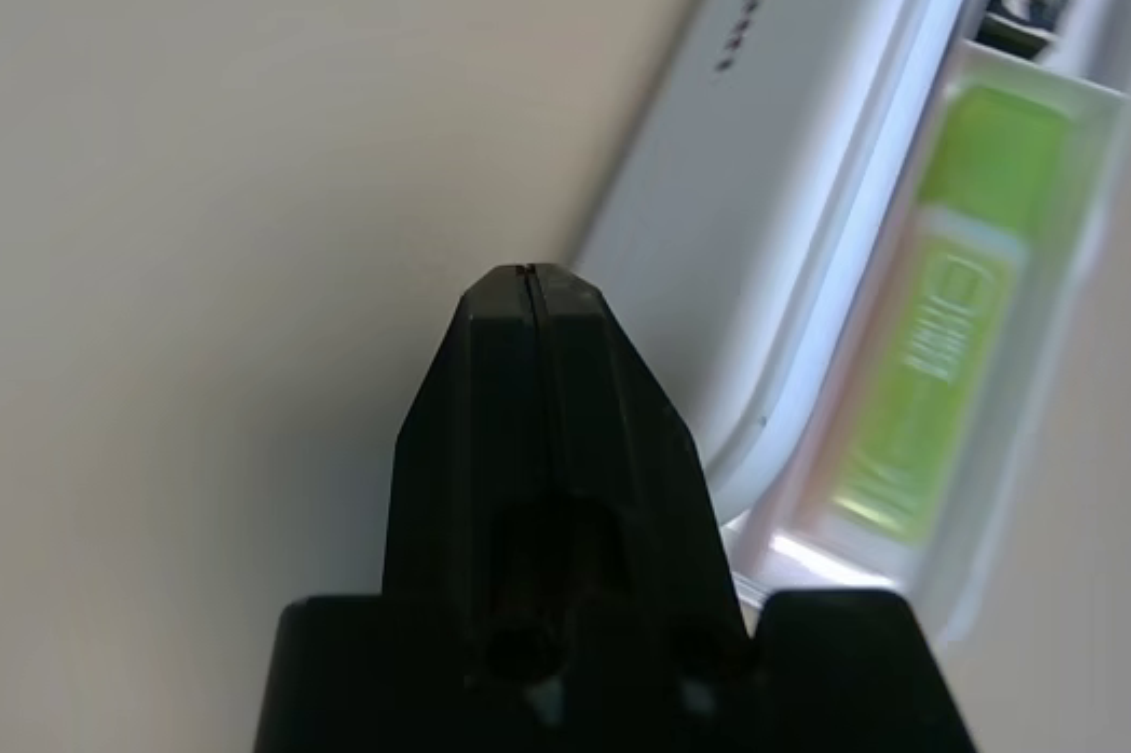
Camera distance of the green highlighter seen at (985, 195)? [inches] 8 inches
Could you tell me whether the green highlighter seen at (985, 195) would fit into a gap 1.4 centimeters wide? no
